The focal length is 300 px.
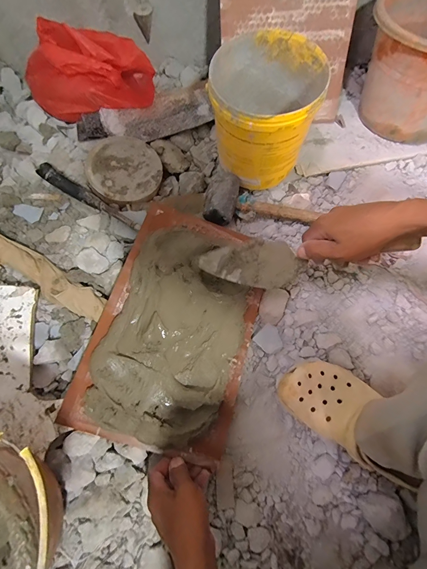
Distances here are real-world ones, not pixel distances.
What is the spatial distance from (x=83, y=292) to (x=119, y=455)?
268mm

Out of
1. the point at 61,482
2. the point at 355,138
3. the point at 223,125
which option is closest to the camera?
the point at 61,482

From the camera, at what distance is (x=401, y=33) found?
1.625ft

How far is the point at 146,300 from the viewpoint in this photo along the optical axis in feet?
1.598

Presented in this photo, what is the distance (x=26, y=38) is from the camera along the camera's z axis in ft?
2.222

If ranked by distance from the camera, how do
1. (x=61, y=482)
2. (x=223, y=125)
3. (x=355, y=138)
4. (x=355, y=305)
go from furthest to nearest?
(x=355, y=138) > (x=355, y=305) > (x=223, y=125) > (x=61, y=482)

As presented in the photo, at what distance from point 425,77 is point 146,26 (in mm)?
583

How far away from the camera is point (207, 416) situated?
455 mm

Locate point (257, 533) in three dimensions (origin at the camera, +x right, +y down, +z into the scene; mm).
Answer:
(68, 382, 452)

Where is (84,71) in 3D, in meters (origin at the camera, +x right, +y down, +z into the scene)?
(-0.267, -0.439, 0.608)

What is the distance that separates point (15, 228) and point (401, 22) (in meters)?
0.928

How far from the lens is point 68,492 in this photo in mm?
439

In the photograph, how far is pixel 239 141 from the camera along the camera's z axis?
504 mm

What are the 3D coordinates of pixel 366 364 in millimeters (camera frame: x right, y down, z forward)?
(274, 143, 530)

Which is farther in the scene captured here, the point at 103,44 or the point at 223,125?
the point at 103,44

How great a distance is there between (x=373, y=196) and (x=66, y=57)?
2.245 feet

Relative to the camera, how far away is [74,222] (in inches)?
22.86

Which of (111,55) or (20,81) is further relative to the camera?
(20,81)

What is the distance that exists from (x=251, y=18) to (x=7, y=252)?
621mm

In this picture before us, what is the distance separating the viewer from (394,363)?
525 millimetres

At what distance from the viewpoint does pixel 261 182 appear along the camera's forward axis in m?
0.596

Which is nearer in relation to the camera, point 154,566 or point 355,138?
point 154,566

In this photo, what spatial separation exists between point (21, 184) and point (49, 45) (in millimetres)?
273
